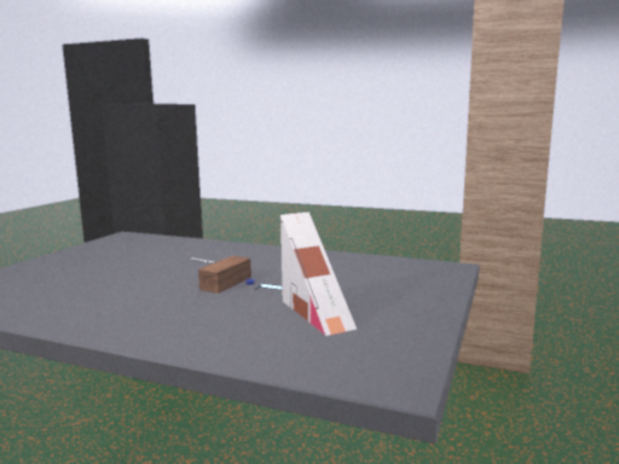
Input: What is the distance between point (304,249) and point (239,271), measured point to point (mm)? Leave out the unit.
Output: 177
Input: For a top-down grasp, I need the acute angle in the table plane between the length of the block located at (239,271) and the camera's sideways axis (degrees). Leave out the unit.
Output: 62
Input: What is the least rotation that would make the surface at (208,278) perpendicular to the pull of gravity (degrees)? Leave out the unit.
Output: 89
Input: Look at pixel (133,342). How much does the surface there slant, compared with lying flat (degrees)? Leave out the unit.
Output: 0
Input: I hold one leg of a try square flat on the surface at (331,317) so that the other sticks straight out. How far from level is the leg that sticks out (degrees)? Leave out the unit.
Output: 46
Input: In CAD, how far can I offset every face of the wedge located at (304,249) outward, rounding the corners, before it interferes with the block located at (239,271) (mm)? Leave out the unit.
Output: 108
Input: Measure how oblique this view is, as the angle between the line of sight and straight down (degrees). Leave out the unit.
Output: 77
